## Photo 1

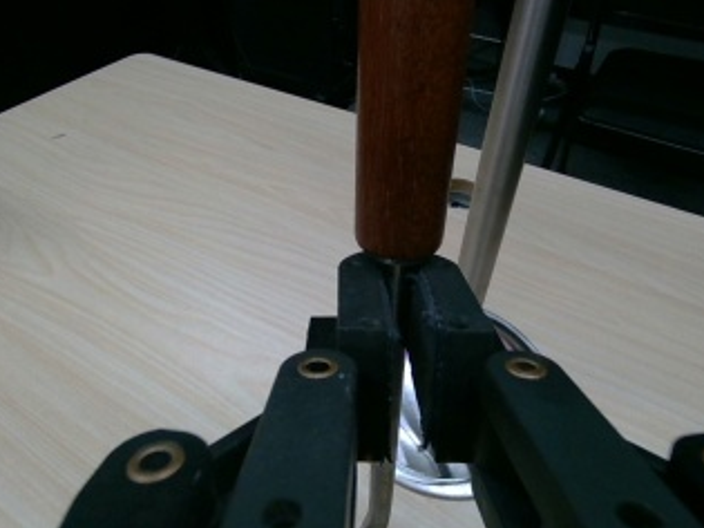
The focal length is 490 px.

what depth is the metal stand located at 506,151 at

~19.5 cm

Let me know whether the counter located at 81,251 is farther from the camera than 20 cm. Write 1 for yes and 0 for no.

1

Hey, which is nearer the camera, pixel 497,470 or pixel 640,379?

Pixel 497,470

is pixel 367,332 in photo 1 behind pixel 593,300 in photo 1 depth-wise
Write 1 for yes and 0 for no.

0

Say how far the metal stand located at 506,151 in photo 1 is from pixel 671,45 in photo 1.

~134.1 cm

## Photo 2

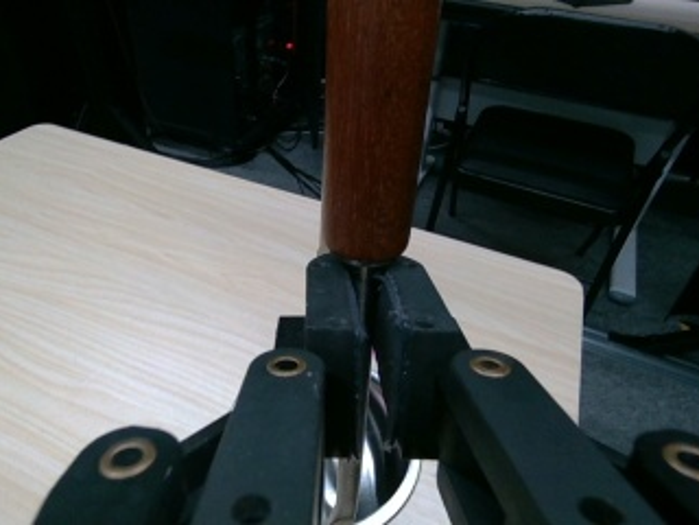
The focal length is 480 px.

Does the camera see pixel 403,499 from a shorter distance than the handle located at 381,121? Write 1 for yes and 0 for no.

0

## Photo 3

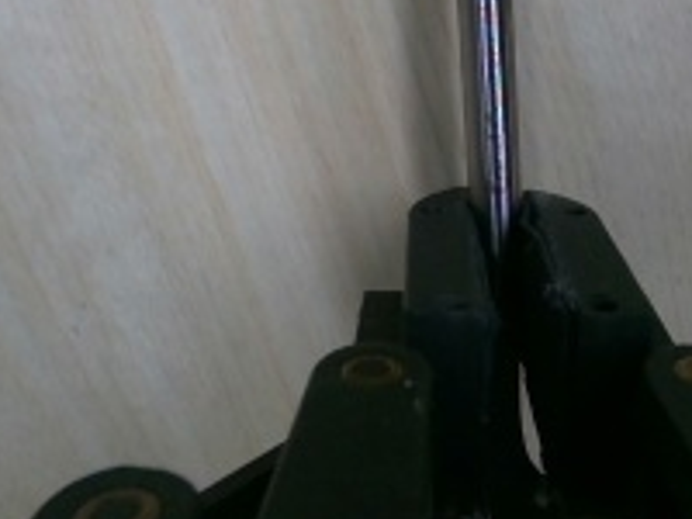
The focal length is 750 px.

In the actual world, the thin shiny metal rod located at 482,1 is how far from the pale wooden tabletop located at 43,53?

~6.0 cm

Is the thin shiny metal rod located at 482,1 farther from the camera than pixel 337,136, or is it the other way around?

Pixel 337,136

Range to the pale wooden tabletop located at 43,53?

~10.5 cm

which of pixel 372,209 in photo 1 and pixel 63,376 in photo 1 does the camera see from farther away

Pixel 63,376 in photo 1

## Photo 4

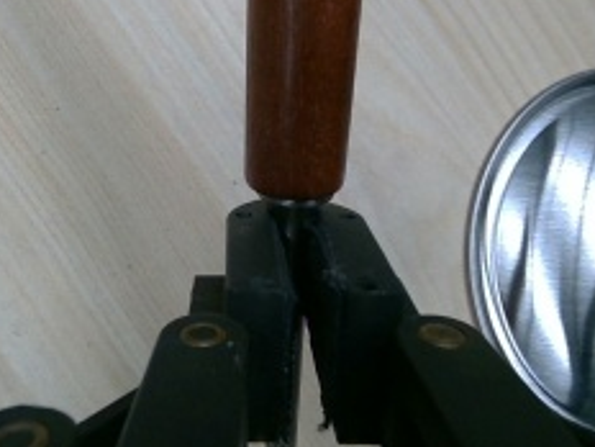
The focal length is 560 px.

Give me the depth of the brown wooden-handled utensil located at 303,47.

~8.4 cm

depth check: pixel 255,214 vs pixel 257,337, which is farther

Pixel 255,214

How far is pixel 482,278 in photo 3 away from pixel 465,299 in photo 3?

~0.5 cm

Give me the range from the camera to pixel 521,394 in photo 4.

~6.3 cm

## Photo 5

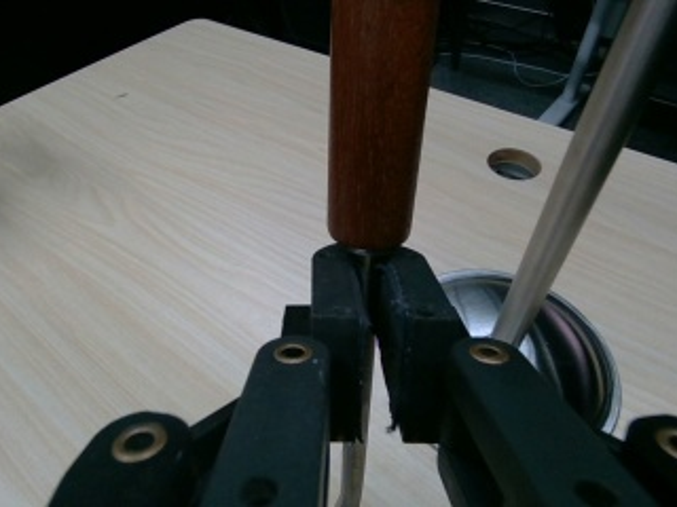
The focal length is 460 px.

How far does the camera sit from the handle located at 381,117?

~8.1 cm

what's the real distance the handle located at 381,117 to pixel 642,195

~41.7 cm

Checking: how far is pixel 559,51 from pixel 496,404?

~223.4 cm

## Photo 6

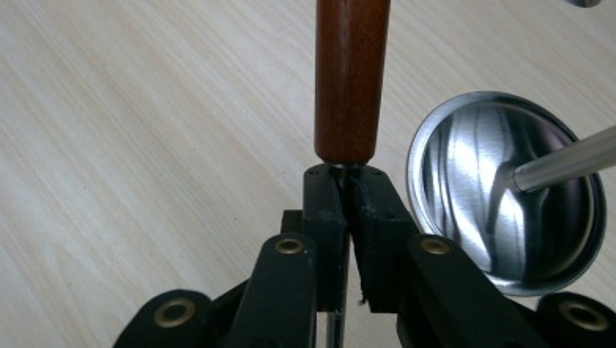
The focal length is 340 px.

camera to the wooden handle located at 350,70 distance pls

~8.3 cm

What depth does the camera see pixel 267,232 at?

~21.8 cm

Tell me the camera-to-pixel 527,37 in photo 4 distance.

~21.6 cm

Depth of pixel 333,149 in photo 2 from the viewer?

~8.8 cm

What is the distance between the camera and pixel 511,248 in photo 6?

~22.8 cm

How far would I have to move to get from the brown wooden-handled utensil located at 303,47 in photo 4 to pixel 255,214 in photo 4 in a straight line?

~3.1 cm

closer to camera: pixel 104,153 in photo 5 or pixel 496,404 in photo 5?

Pixel 496,404 in photo 5

